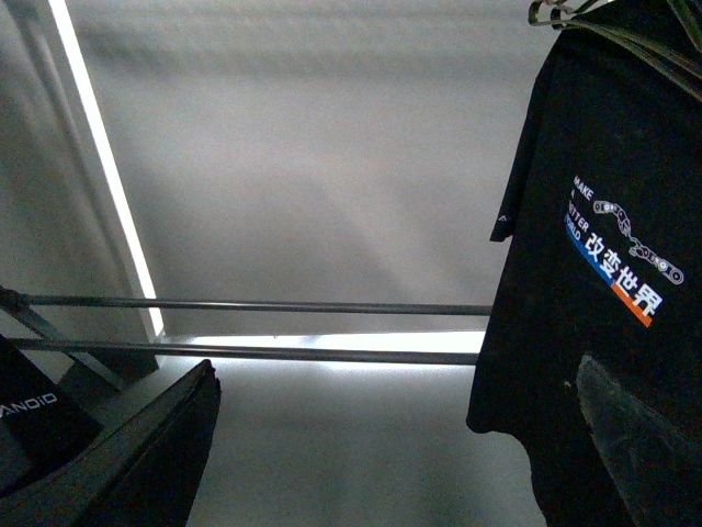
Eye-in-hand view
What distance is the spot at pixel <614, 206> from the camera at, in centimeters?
Roughly 51.7 cm from the viewpoint.
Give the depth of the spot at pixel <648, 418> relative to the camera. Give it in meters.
Estimated at 0.077 m.
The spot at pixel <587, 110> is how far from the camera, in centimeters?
The depth is 54.9 cm.
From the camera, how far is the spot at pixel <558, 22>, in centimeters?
That's 51.7 cm.
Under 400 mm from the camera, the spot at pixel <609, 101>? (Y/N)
N
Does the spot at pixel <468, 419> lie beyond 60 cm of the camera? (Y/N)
Y
